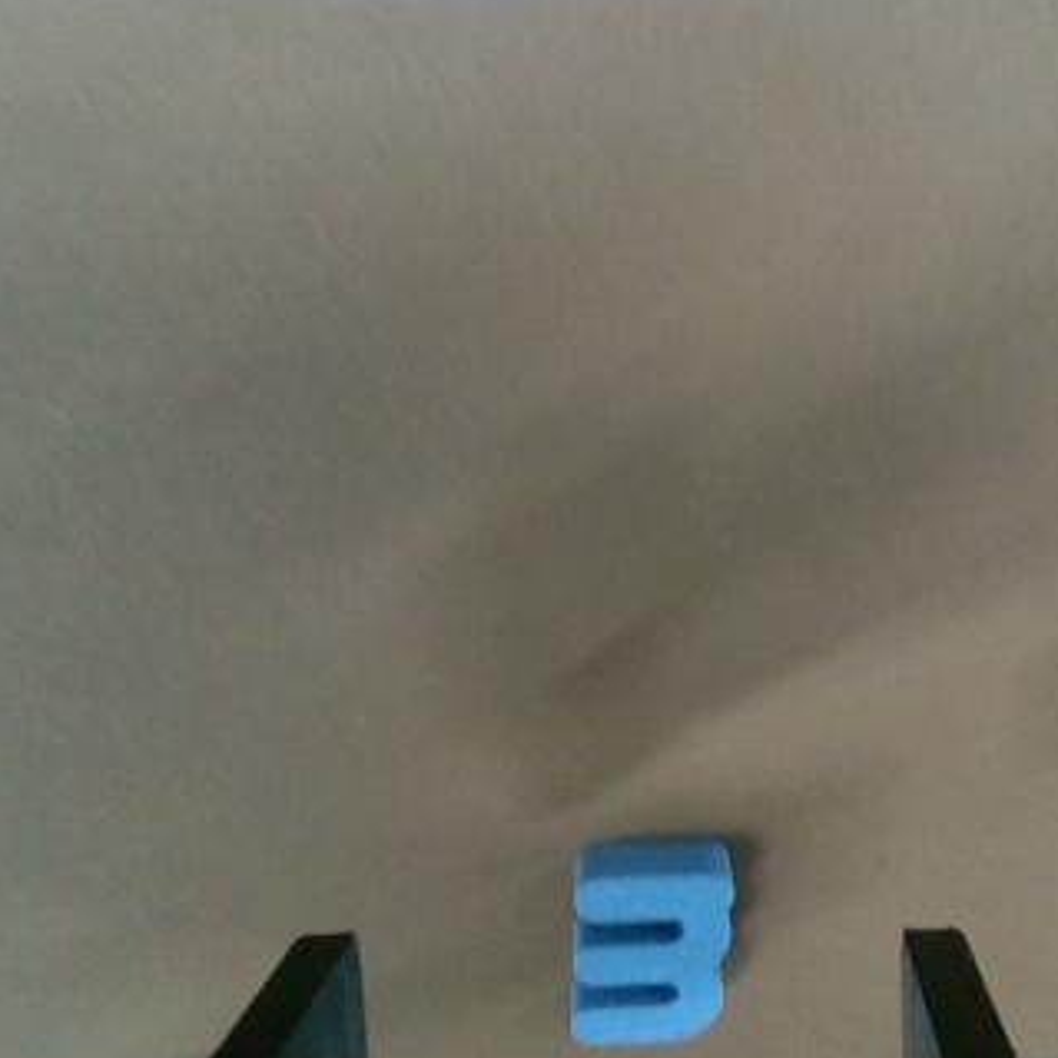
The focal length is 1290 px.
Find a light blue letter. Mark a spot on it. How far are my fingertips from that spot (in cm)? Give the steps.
Where the fingertips would meet: at (632, 976), depth ≈ 16.4 cm
Light blue letter: at (655, 940), depth ≈ 19.7 cm
Ahead = object depth − fingertip depth = 19.7 − 16.4 = 3.3 cm
Right of the fingertips ≈ 0.1 cm
Down from the fingertips ≈ 0.7 cm
Total distance = √(ahead² + right² + down²) = √(3.3² + 0.1² + 0.7²) = 3.4 cm
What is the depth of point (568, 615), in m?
0.174
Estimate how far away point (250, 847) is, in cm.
18.7
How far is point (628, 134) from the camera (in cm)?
14.4
